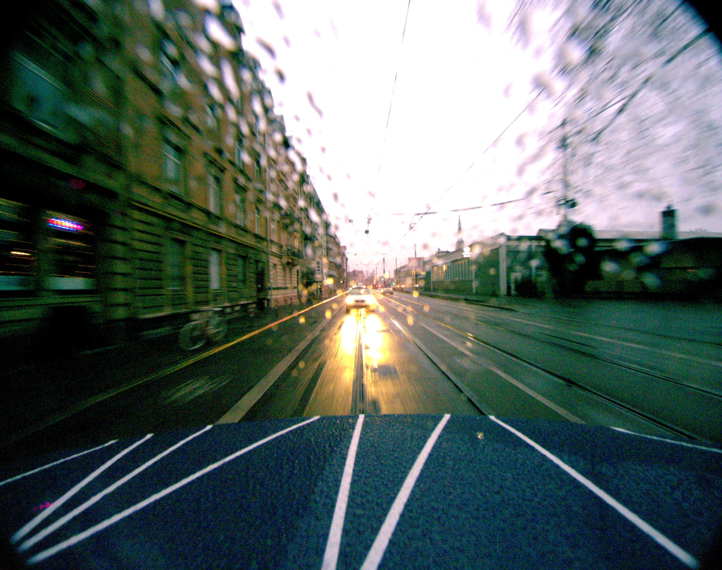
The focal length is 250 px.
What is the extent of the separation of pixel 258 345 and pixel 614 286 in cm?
2387

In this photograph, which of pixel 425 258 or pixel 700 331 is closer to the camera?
pixel 700 331

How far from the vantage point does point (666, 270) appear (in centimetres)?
1433

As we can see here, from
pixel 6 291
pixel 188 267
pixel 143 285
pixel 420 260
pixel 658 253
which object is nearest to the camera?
pixel 6 291

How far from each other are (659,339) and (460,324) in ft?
16.5

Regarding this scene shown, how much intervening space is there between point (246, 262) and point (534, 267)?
81.8 ft

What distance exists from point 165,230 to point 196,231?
65.9 inches

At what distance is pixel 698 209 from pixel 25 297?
1749 centimetres

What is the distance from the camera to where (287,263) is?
21.8 metres

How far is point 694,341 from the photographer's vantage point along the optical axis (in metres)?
6.20

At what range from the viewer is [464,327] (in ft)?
29.4

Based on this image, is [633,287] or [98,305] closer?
[98,305]

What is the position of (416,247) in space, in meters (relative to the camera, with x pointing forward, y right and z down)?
(58.54, 12.44, -9.44)

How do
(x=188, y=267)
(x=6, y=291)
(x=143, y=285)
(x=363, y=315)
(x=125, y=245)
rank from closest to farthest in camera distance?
(x=6, y=291)
(x=125, y=245)
(x=143, y=285)
(x=188, y=267)
(x=363, y=315)

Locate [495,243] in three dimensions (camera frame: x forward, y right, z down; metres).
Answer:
(25.08, 13.13, -4.35)

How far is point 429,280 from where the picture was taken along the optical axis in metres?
49.8

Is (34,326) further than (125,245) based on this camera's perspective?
No

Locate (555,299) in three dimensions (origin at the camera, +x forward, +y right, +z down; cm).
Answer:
(1752, 1334, 78)

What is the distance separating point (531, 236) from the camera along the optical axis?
2394cm

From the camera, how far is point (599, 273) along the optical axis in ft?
63.1

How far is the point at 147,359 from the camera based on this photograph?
6.17 metres

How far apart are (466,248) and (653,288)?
1544cm

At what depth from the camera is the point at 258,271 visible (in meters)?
17.3
